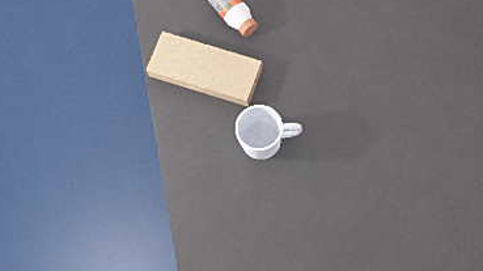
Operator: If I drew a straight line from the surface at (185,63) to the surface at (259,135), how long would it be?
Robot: 0.167 metres.
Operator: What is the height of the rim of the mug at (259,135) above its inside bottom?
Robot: 0.064 metres.
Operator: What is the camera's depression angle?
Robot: 73 deg.
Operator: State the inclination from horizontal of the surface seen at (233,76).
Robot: 0 deg.
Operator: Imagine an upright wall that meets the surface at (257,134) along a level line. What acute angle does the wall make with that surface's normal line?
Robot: 0 deg.
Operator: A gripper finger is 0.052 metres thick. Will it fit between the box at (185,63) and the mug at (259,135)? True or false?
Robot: False.
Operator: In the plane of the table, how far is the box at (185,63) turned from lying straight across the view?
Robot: 19 deg.
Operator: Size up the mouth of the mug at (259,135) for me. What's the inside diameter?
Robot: 0.065 metres.
